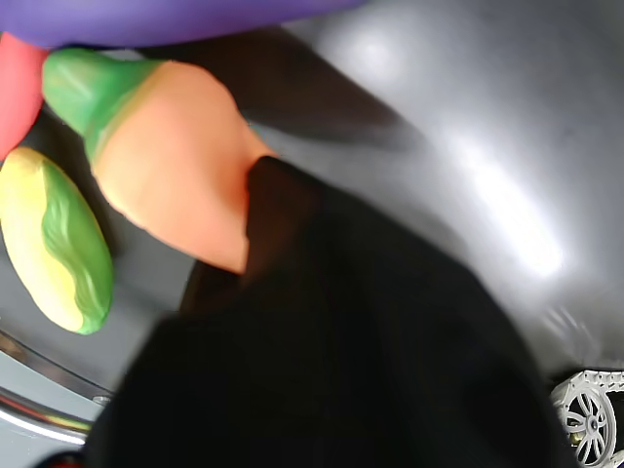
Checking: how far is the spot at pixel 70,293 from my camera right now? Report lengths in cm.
Approx. 17.3 centimetres
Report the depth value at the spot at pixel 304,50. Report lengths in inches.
Approx. 5.0 inches
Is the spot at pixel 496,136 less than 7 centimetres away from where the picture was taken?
No
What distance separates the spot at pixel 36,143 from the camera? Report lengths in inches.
Approx. 6.3 inches
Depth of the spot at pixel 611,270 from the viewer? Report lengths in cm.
Approx. 19.3 centimetres
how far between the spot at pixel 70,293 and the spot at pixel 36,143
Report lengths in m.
Approx. 0.074 metres
